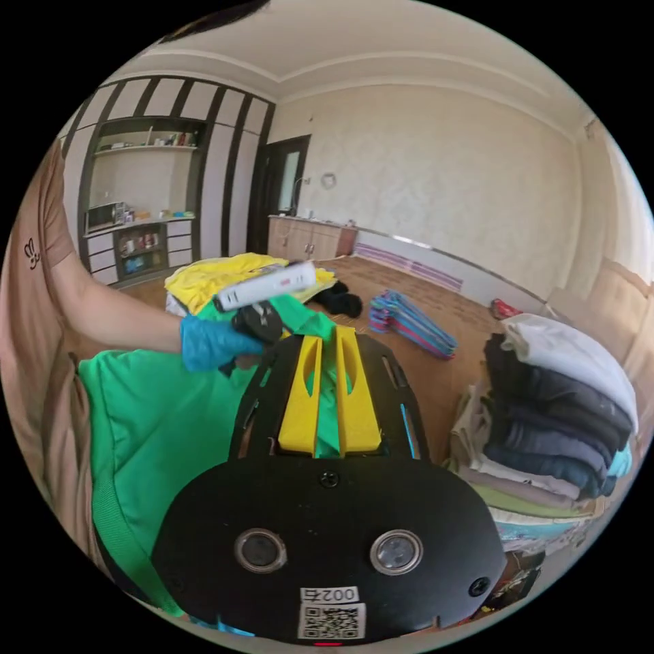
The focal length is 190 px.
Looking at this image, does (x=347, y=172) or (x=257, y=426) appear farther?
(x=347, y=172)

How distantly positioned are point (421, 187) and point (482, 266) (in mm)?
1178

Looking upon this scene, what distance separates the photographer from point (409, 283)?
1.729 meters

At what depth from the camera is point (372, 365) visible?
89mm

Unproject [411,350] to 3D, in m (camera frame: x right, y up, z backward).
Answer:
(0.304, -0.072, -0.674)

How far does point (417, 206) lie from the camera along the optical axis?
1873 millimetres

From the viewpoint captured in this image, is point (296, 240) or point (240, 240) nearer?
point (296, 240)

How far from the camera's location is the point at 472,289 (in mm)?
1851

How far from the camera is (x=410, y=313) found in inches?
27.58

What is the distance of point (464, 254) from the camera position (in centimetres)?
178.9

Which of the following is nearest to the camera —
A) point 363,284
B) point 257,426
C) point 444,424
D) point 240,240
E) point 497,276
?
point 257,426

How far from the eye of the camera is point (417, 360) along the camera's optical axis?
62.3 centimetres

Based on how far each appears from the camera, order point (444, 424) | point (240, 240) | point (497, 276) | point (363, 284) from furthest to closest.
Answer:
1. point (240, 240)
2. point (497, 276)
3. point (363, 284)
4. point (444, 424)

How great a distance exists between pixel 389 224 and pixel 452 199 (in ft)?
2.800

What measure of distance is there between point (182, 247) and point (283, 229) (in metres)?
1.759

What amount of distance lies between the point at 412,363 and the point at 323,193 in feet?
9.290

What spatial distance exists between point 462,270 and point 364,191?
1.614m

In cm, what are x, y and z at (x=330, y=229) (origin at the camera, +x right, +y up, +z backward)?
(0.8, 120.3, -208.5)

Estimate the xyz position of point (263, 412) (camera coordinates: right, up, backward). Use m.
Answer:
(-0.026, -0.032, -0.068)

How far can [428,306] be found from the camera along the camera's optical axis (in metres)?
1.224

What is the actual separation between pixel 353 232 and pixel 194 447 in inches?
102.04

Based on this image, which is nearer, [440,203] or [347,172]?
[440,203]

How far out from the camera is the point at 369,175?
2.003 metres
